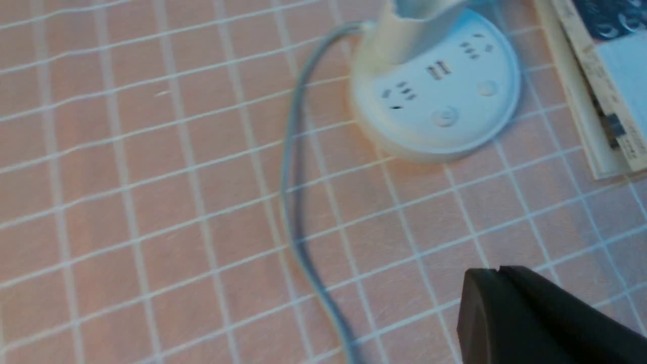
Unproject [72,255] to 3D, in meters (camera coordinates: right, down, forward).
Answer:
(-0.176, 0.047, 0.320)

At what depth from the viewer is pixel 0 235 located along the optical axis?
12.59 inches

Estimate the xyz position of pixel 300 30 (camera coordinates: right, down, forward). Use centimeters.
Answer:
(-2.1, -13.2, 38.4)

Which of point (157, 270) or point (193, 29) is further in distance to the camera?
point (193, 29)

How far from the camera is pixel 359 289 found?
32.8 centimetres

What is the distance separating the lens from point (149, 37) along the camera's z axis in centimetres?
37.2

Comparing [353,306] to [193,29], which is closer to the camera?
[353,306]

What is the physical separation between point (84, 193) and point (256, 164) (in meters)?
0.125

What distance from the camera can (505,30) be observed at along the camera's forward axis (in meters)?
0.397

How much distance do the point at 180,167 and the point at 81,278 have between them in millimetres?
102

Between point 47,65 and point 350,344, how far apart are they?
0.314m

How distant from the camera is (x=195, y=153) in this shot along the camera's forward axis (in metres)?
0.347

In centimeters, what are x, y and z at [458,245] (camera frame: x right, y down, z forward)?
(9.9, 4.3, 34.2)

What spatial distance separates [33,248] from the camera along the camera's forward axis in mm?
319

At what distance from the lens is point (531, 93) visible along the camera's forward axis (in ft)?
1.251

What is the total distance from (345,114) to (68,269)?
22.9cm

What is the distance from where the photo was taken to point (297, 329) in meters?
0.317

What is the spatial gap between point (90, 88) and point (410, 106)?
246mm

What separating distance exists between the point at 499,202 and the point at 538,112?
8.7 cm

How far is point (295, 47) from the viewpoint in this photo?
37.9 centimetres
